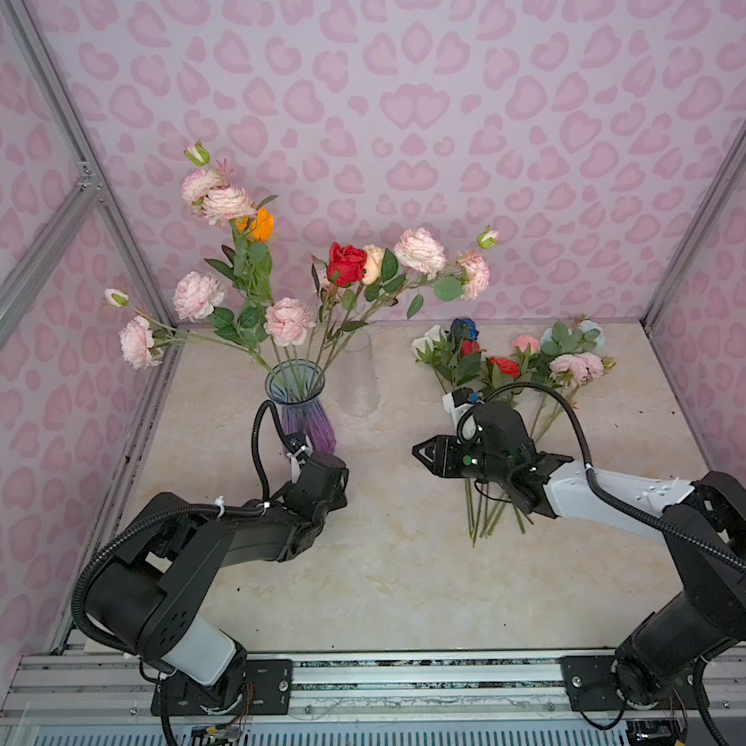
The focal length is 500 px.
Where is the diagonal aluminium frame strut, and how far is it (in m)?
(81, 204), 0.885 m
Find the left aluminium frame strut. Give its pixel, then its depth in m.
(77, 121), 0.875 m
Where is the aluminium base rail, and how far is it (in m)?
(736, 683), 0.756 m
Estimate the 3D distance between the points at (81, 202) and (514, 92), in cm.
78.2
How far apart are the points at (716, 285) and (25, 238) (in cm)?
128.5
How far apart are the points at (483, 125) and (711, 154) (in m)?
0.440
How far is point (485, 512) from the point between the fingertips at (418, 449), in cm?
17.4
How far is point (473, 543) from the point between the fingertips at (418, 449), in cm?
19.2
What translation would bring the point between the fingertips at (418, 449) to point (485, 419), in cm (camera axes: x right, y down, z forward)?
8.3, -7.1, -17.9
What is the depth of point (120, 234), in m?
1.036
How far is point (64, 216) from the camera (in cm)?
85.7
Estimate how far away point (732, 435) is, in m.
1.011
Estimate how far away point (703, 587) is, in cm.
47.1
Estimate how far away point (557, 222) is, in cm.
106.5
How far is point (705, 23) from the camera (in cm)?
79.3
